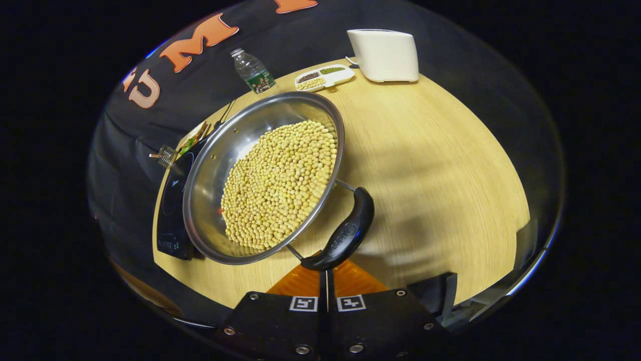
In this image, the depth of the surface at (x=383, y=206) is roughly 0.16 meters.
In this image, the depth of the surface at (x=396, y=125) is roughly 0.19 meters.
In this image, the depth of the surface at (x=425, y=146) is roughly 0.17 meters.
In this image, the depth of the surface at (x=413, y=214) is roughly 0.15 meters.
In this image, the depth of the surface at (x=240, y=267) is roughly 0.19 meters.
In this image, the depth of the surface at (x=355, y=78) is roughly 0.27 meters.
